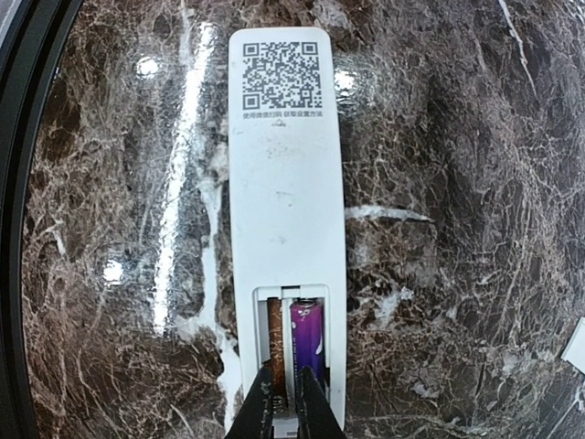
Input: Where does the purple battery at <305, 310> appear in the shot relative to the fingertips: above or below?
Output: Above
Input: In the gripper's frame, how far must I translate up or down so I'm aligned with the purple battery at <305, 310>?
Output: 2.1 cm up
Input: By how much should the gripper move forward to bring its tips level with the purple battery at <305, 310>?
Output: 1.1 cm
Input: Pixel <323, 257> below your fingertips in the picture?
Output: No
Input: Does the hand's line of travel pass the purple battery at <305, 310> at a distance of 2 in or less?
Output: Yes
